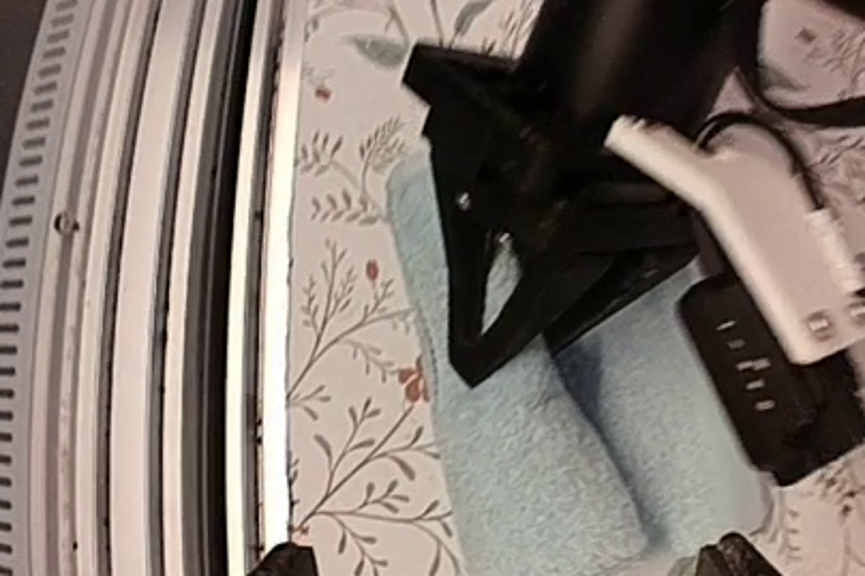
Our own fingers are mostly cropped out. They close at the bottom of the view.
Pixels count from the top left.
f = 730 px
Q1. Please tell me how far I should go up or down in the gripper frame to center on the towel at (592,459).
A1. down by 7.9 cm

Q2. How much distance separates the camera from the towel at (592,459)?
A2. 21.9 cm

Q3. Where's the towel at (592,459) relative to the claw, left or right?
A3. right

